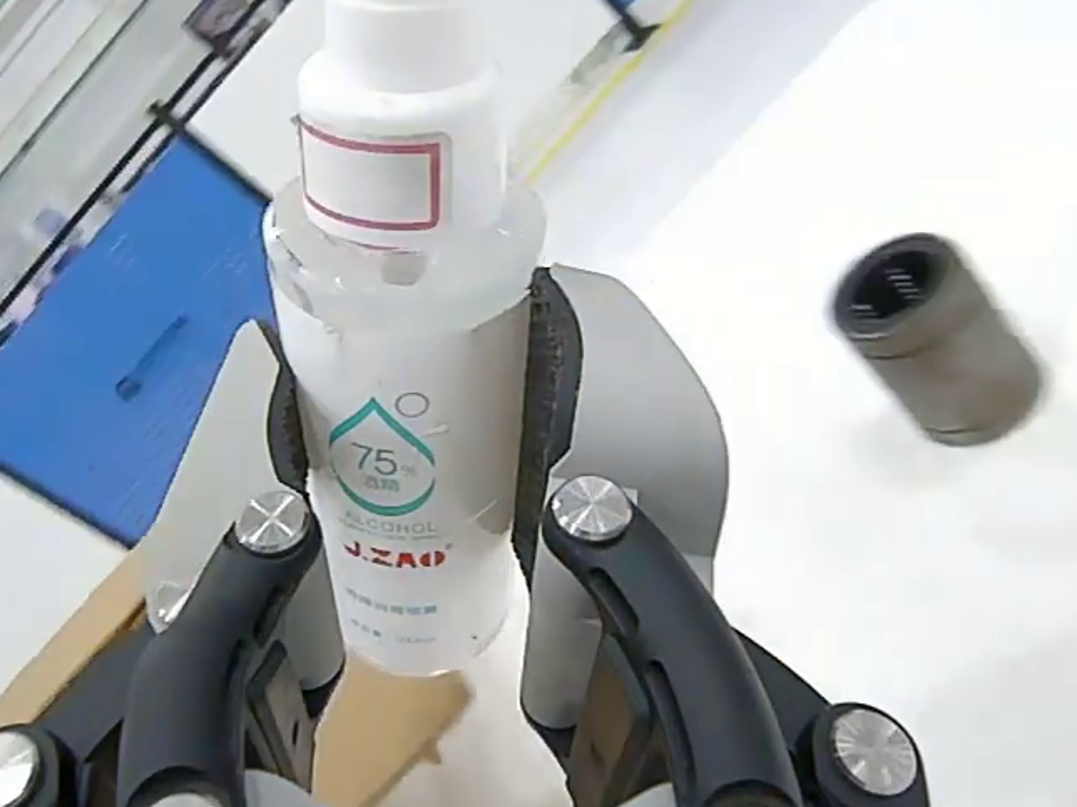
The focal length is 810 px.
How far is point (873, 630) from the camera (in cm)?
28.8
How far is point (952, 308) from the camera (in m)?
0.277
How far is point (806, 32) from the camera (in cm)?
210.6
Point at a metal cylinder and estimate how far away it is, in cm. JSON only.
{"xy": [918, 314], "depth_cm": 27.6}
